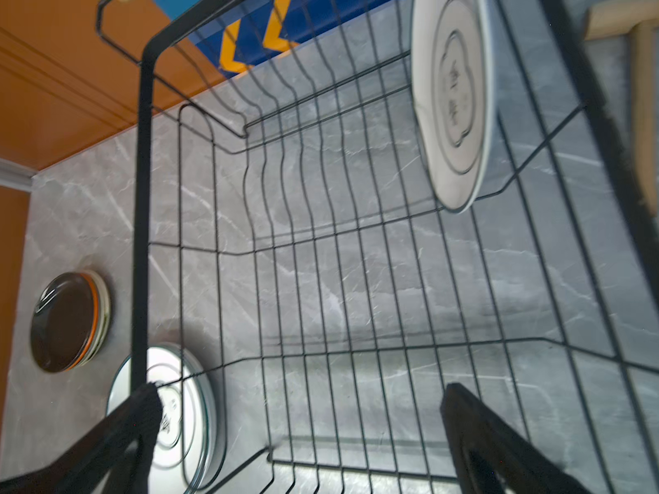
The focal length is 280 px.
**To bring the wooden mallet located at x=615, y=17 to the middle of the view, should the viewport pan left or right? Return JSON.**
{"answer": "right"}

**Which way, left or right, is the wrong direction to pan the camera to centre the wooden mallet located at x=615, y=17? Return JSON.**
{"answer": "left"}

